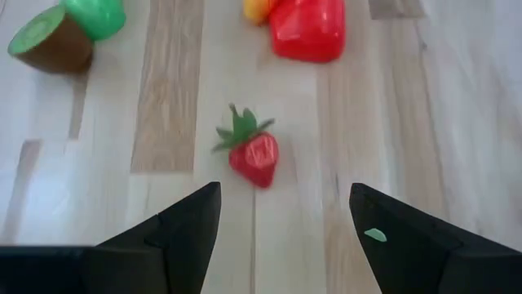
Question: How far forward must the end effector still travel before its fingertips draw level with the red fruit at (308, 30)?
Answer: 9.8cm.

Question: Where does the brown-and-green halved fruit at (53, 41) sit laterally compared with the fingertips?
Answer: 15.0cm to the left.

Question: sideways + vertical offset from gripper axis to the red fruit at (308, 30)
Answer: 2.1cm to the right; 6.7cm up.

Question: How far is the brown-and-green halved fruit at (53, 41) from the tool's pointing line, up or down, in the wrist camera image?
Answer: 6.1cm up.

